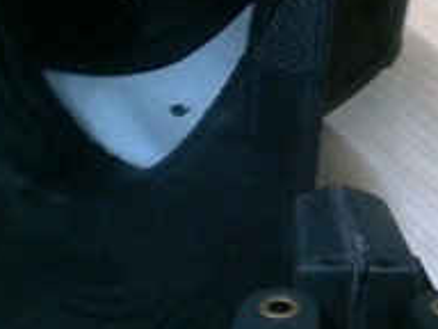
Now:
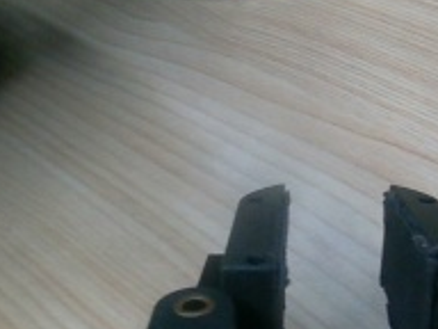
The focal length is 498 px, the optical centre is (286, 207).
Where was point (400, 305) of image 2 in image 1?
on the gripper
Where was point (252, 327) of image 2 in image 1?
on the gripper
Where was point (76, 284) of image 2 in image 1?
out of view
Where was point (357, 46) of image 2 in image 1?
out of view
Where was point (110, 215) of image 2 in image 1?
out of view
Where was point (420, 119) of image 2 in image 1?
out of view
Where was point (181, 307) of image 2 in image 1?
on the gripper
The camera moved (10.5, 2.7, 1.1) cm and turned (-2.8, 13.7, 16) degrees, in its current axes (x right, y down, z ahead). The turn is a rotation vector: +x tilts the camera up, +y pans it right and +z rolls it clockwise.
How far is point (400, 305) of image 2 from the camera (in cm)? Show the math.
In image 1: it moves with the camera, so can't triangulate
Estimated depth: about 9.2 cm
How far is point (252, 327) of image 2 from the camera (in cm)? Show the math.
In image 1: it moves with the camera, so can't triangulate
Estimated depth: about 7.9 cm
